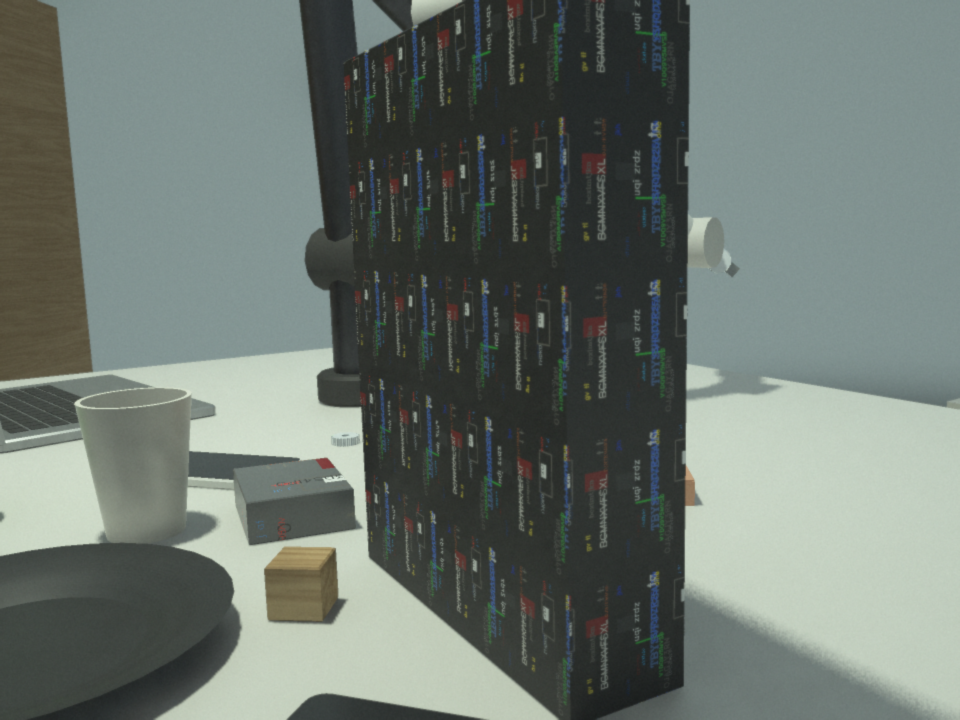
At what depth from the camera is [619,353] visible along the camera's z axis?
327 millimetres

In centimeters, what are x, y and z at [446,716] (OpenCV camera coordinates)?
(-1.3, 14.0, 33.6)

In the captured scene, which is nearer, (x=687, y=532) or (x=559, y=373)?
(x=559, y=373)

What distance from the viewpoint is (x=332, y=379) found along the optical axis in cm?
96.5

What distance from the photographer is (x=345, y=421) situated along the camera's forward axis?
2.941 ft

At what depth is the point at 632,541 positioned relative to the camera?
0.34m

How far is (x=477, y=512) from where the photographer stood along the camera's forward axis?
389mm

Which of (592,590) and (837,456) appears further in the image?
(837,456)

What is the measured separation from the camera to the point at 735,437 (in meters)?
0.79

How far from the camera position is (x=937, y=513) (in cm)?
57.1

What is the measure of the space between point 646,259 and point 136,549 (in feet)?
1.14

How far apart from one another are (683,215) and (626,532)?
12.7cm

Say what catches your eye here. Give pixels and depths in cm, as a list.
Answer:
- gear (345, 439): 79.2 cm
- cup (139, 460): 54.2 cm

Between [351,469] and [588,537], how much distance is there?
41.4cm

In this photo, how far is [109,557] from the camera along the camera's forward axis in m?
0.49

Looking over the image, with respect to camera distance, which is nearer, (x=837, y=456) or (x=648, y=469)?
(x=648, y=469)

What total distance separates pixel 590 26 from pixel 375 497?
298mm

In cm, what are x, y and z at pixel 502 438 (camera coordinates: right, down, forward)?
(1.0, 3.3, 36.2)
